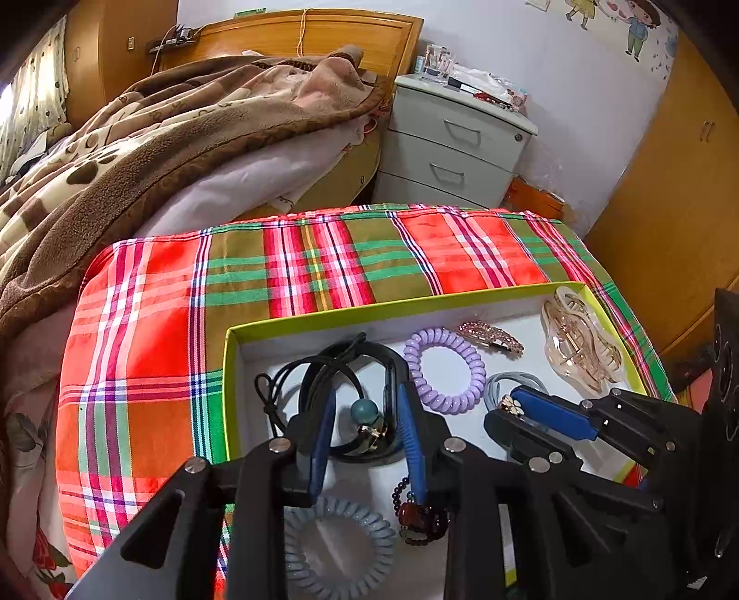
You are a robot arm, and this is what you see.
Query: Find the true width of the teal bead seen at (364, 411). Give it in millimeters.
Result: 13 mm wide.
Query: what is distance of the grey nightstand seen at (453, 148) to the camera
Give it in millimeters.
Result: It's 655 mm away.
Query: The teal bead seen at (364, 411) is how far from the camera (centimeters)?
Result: Roughly 13 cm from the viewpoint.
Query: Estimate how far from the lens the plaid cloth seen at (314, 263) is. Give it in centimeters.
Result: The camera is 19 cm from the plaid cloth seen at (314, 263).
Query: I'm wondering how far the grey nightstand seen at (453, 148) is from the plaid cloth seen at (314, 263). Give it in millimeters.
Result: 686 mm or so.
